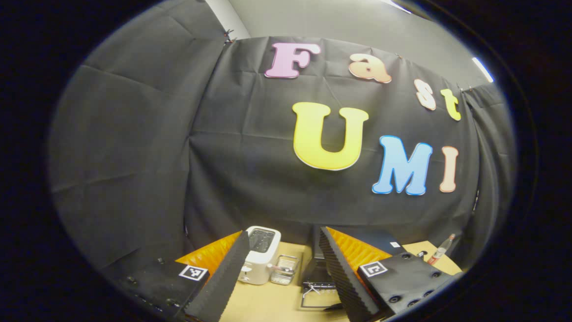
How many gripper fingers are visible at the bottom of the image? Two.
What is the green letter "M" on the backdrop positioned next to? The "M" is blue; it is beside the "I".
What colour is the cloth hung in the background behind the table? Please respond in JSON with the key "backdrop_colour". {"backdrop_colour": "black"}
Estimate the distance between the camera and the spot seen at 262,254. Roughly 373 millimeters
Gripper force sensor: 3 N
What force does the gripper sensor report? 3 N.
